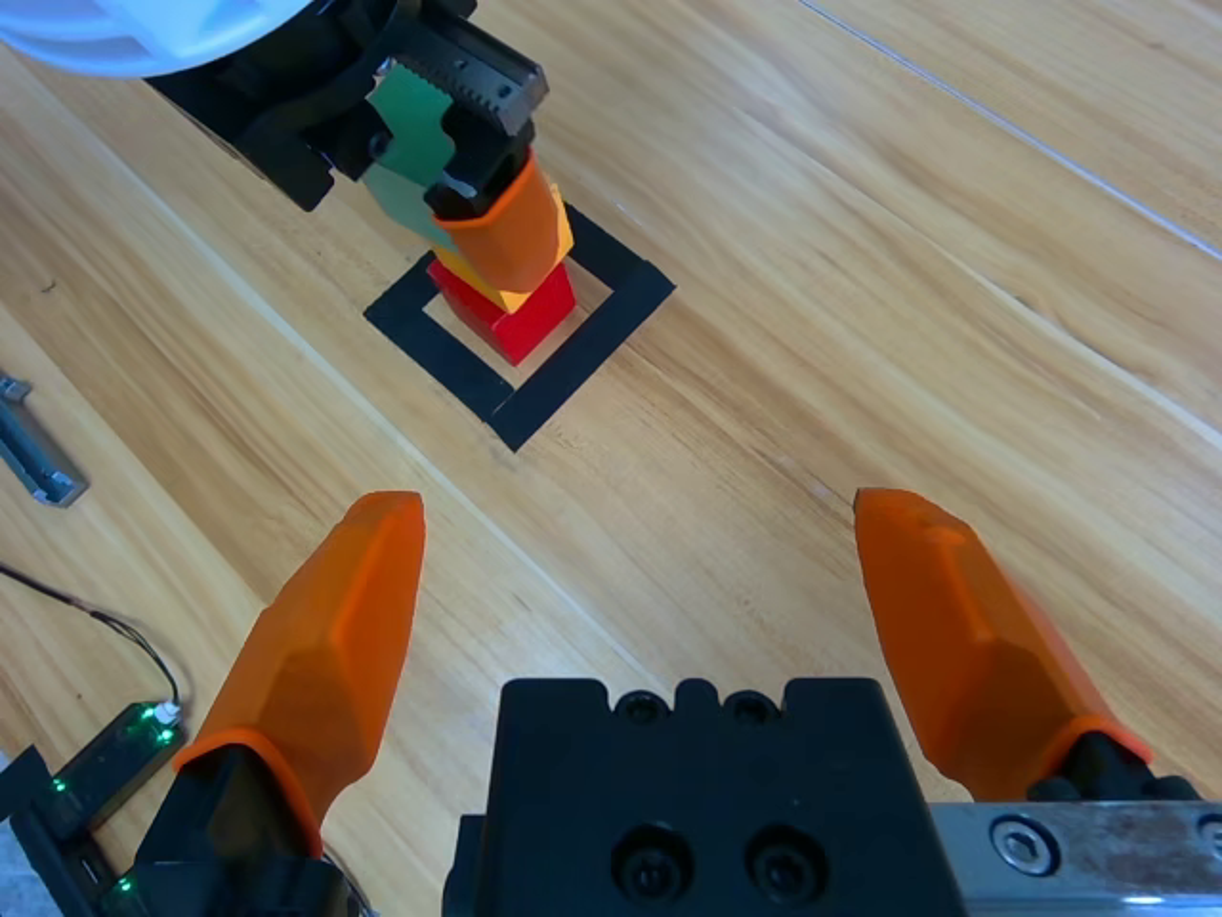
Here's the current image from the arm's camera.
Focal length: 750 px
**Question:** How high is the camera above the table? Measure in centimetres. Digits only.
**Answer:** 30.2

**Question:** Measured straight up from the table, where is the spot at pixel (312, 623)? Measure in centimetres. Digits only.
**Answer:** 20.7

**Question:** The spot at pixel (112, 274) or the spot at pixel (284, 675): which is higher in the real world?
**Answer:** spot at pixel (284, 675)

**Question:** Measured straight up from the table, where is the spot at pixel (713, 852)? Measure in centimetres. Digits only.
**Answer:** 23.0

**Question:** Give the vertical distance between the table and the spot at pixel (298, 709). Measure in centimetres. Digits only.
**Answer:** 21.0

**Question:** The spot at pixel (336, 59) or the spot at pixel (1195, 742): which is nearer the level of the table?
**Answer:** spot at pixel (1195, 742)

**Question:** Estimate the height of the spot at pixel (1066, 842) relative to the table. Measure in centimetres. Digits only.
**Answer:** 21.9

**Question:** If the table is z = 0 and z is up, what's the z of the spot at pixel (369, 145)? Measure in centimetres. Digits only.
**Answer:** 16.0

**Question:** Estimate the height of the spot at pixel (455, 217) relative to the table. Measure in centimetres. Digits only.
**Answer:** 12.7

